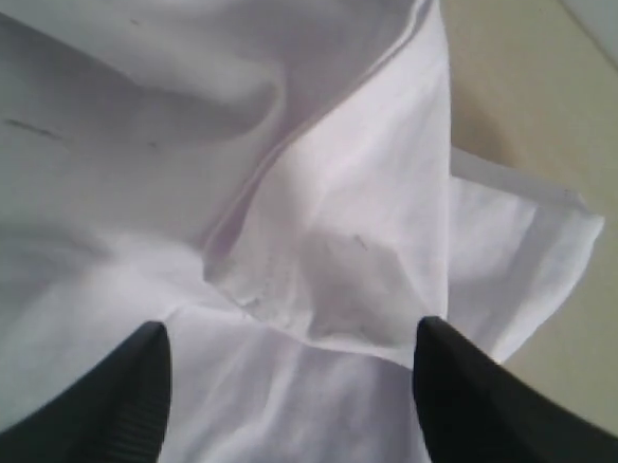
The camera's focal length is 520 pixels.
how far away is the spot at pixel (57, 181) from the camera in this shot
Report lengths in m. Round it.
0.15 m
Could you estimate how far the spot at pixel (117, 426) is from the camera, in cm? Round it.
8 cm
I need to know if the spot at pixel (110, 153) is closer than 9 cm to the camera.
no
